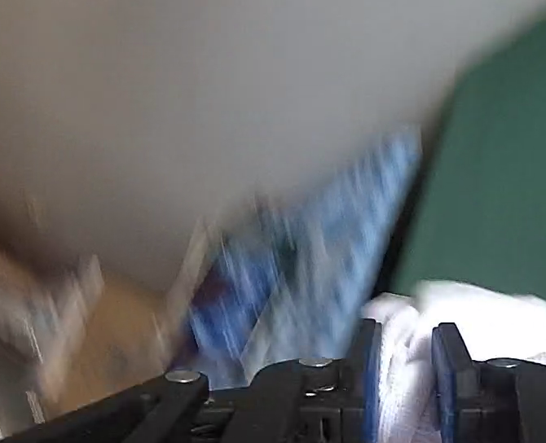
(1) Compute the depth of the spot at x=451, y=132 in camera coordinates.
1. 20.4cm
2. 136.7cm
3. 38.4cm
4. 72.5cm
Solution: 4
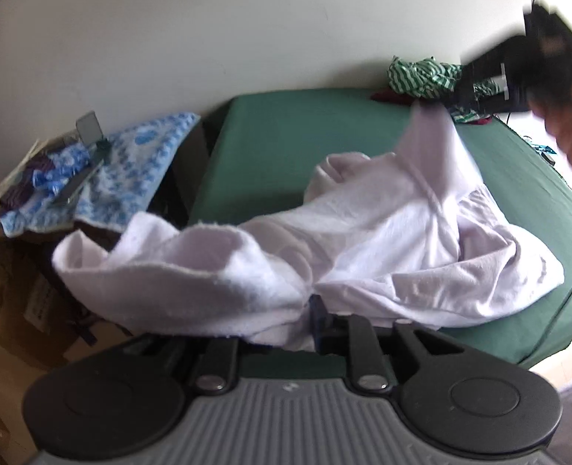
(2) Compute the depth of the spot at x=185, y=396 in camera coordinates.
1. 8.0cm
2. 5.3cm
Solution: 2
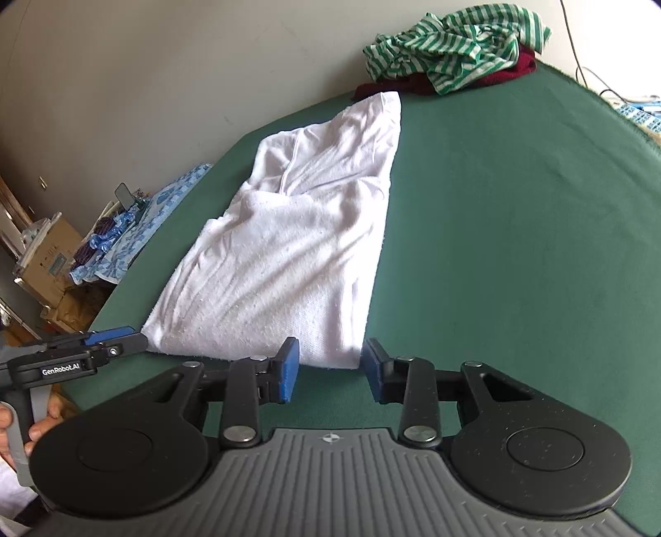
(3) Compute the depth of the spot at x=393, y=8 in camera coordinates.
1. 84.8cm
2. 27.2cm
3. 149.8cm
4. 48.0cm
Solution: 4
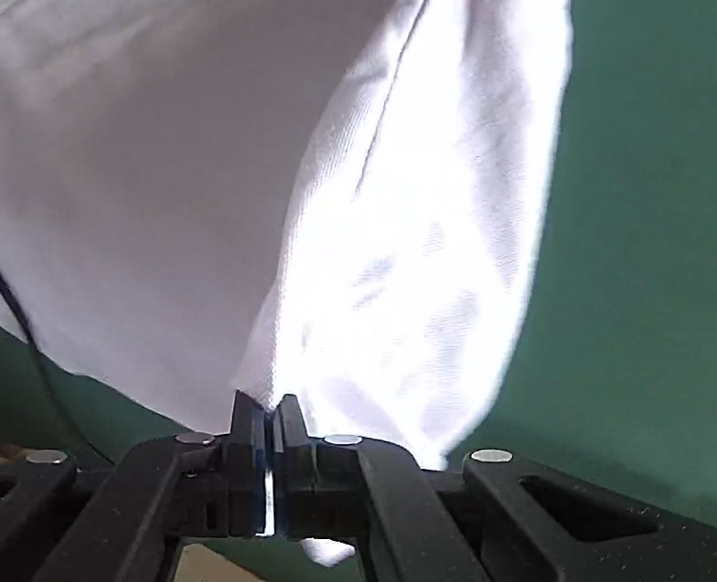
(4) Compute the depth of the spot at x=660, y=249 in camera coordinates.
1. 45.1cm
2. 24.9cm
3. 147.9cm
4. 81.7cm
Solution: 2
